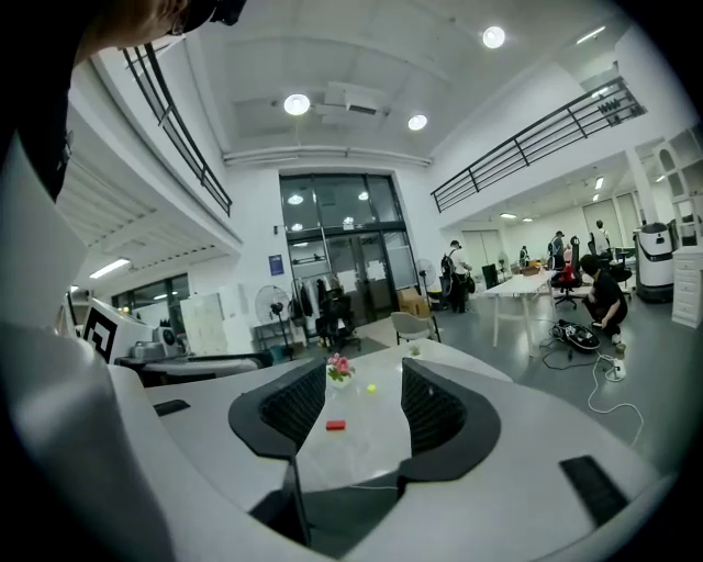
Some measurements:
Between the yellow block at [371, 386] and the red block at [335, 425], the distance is 0.2m.
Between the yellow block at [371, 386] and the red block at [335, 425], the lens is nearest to the red block.
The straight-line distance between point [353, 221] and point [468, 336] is 3.9m.
